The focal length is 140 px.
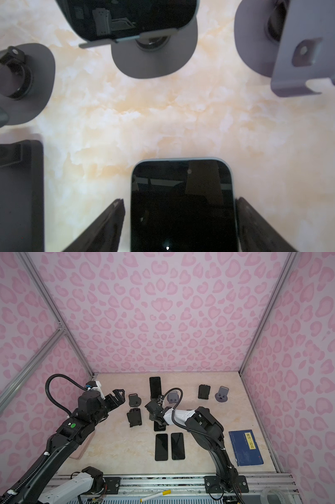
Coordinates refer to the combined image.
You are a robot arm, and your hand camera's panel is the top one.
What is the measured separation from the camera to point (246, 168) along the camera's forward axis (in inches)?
3.81

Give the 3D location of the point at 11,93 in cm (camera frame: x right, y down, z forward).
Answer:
(-14.9, -3.0, 14.7)

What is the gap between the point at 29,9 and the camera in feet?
0.569

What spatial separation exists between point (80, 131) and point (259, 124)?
14.9 cm

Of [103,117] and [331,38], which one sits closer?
[331,38]

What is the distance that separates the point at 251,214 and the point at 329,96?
97 mm

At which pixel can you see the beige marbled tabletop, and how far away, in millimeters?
[174,122], 114 millimeters

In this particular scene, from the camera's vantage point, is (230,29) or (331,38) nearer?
(331,38)

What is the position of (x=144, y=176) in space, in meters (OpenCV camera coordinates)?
(-0.016, 0.034, 0.103)

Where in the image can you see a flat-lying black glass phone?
[182,219]

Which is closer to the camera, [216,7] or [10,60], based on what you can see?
[216,7]

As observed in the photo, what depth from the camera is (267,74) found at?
0.337ft

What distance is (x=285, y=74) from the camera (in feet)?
0.266

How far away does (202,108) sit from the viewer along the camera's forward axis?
0.111m

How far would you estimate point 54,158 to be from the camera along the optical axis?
13.3cm

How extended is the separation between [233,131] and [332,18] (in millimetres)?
75

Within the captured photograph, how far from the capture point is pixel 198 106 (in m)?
0.112

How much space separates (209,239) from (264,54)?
0.130m

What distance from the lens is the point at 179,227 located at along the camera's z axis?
0.092 meters
